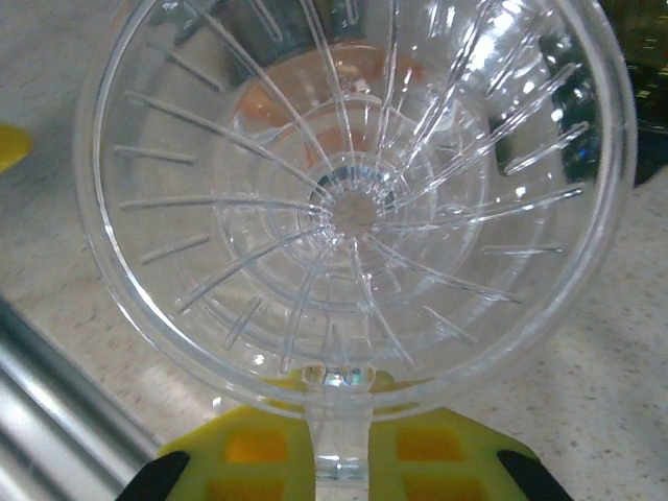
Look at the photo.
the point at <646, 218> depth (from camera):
0.263 meters
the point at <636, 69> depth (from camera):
0.236 meters
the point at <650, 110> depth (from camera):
0.235 meters
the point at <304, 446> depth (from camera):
0.068 meters
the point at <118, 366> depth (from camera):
0.292 meters
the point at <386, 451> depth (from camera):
0.062 meters
